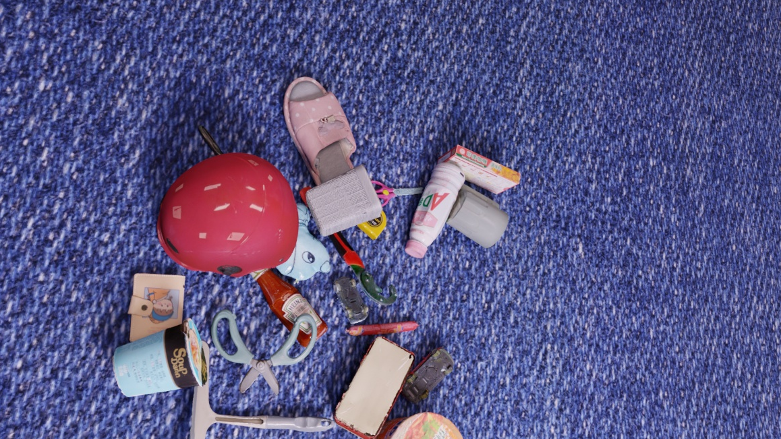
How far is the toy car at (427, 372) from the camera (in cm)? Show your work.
Opposite edges: (449, 353), (406, 398)
Real size parallel to the image plane ≈ 11.6 cm
Size in pixels = √((449 − 406)² + (398 − 353)²) = 62 px
Focal length ≈ 620 px
Depth = focal length × real size / size in pixels = 620 × 11.6 / 62 = 116.0 cm
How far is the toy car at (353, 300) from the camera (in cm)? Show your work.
Opposite edges: (341, 277), (362, 321)
Real size parallel to the image plane ≈ 9.0 cm
Size in pixels = √((362 − 341)² + (321 − 277)²) = 49 px
Depth = focal length × real size / size in pixels = 620 × 9.0 / 49 = 113.9 cm
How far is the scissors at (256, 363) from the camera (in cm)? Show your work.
Opposite edges: (211, 337), (317, 337)
Real size parallel to the image plane ≈ 17.7 cm
Size in pixels = 317 − 211 = 106 px
Depth = focal length × real size / size in pixels = 620 × 17.7 / 106 = 103.5 cm
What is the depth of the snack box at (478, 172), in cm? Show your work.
Opposite edges: (444, 154), (514, 186)
Real size parallel to the image plane ≈ 15.9 cm
Size in pixels = √((514 − 444)² + (186 − 154)²) = 77 px
Depth = focal length × real size / size in pixels = 620 × 15.9 / 77 = 128.0 cm
